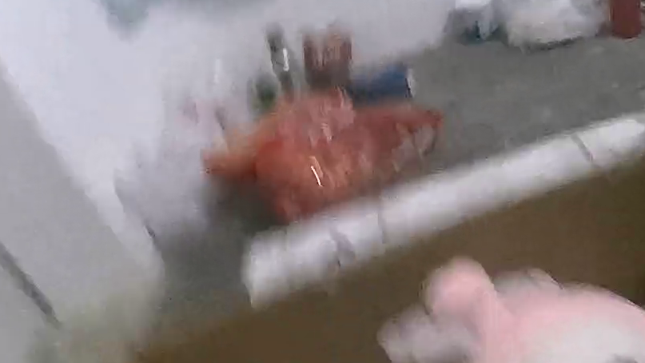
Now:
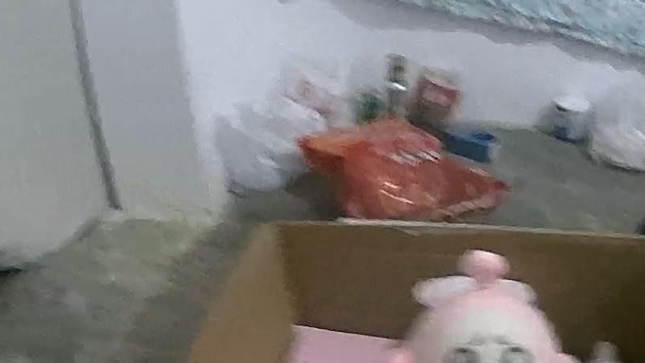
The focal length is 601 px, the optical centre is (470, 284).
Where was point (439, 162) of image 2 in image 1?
[358, 123]
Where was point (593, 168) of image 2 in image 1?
[520, 57]
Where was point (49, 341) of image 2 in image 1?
out of view
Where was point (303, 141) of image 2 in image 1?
[208, 163]
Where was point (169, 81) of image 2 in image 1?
[44, 169]
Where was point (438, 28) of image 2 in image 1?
out of view
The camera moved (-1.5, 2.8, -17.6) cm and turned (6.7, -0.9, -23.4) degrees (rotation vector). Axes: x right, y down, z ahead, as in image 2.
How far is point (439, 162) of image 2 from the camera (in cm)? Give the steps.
Match in image 1: (358, 123)
Lens distortion: too large to triangulate
Depth ≈ 141.8 cm
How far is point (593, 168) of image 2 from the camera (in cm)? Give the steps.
Match in image 1: (520, 57)
Lens distortion: too large to triangulate
Depth ≈ 169.1 cm
